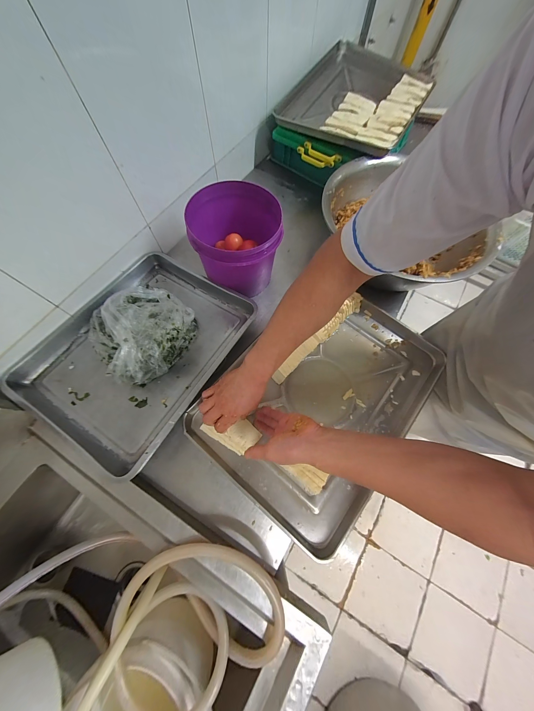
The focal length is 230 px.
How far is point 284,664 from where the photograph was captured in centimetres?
39.7

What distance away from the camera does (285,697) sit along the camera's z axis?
375 millimetres

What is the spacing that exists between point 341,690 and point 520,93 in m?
1.739

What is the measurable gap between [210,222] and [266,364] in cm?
43.5

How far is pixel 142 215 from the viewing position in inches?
23.34

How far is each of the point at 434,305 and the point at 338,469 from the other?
1.682 meters

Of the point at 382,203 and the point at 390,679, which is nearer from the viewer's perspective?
the point at 382,203

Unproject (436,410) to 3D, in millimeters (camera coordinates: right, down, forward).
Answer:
(513, 166, 691)

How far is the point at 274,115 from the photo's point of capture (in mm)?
770

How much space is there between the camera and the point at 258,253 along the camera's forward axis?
500 millimetres

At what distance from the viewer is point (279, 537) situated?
0.487 m

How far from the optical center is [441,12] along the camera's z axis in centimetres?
136.6

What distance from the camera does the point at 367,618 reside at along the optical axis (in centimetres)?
99.4

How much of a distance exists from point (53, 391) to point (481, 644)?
1852 mm

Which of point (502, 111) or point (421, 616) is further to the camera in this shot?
point (421, 616)

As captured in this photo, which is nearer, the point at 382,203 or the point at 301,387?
the point at 382,203

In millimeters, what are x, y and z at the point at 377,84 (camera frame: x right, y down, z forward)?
(405, -989, 831)

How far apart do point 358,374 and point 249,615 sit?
0.542m

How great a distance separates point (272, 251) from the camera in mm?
522

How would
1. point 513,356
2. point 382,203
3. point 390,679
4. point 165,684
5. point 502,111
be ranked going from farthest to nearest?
point 390,679, point 165,684, point 513,356, point 382,203, point 502,111

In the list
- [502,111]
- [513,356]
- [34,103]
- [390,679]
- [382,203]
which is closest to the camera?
[502,111]

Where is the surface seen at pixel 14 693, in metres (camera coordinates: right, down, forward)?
(-0.385, 0.517, 0.348)

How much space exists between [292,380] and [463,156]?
47.3cm
